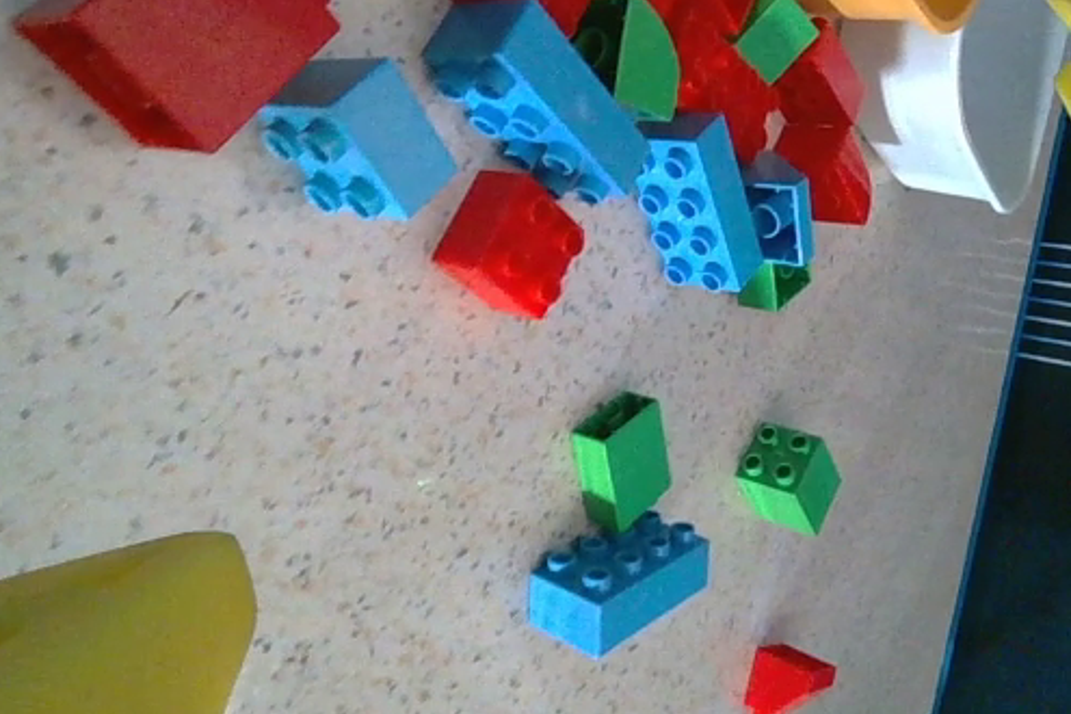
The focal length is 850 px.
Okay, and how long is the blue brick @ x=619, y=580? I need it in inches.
Best guess, 2.6 inches.
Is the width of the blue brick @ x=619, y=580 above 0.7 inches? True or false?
true
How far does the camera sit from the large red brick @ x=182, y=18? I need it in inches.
I'd estimate 5.8 inches.
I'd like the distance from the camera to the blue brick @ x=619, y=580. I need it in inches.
The camera is 11.0 inches from the blue brick @ x=619, y=580.
